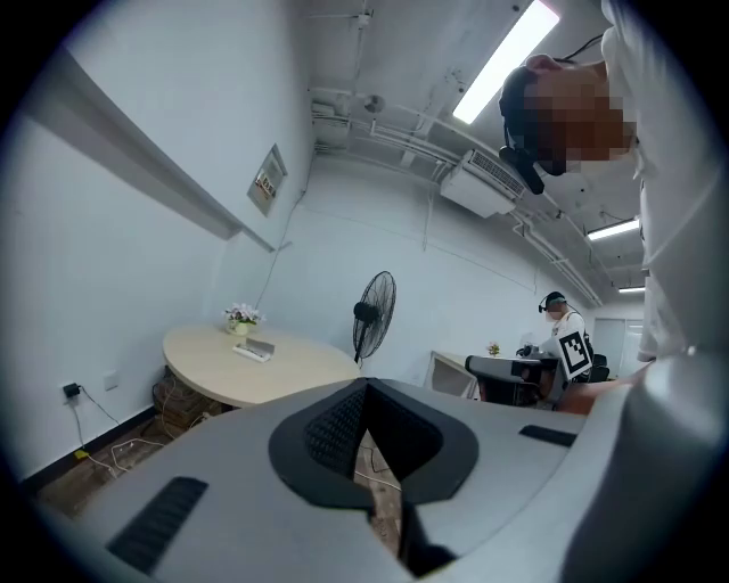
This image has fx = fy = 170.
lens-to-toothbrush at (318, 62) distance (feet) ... Not in view
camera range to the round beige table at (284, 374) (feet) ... 2.0
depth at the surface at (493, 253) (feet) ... 8.1
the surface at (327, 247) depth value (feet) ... 6.8
